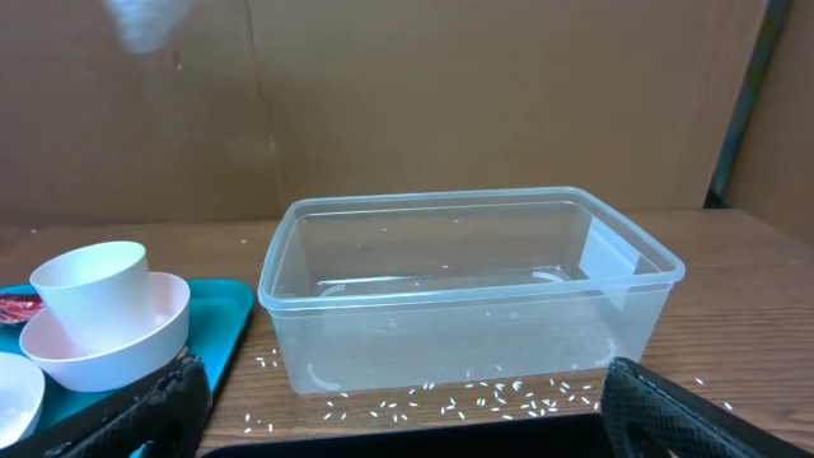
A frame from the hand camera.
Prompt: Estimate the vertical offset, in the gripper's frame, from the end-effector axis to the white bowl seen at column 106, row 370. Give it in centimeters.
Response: 15.0 centimeters down

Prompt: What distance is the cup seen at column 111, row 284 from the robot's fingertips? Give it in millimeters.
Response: about 314 millimeters

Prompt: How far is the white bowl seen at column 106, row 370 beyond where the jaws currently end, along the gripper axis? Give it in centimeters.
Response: about 15.6 centimeters

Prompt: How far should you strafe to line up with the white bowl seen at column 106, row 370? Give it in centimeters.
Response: 21.9 centimeters to the left

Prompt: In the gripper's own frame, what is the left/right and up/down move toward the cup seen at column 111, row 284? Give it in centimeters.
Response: 22.6 centimeters to the left, then 9.9 centimeters down

